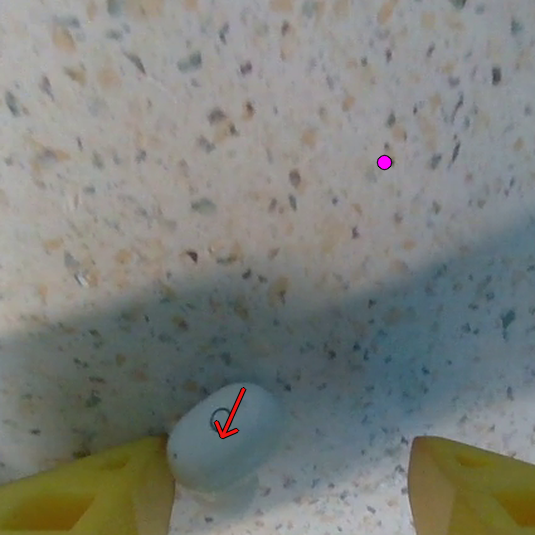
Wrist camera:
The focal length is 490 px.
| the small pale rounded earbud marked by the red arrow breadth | 0.022 m |
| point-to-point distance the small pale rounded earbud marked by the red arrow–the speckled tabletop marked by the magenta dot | 0.053 m |
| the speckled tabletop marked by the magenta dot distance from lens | 0.081 m |
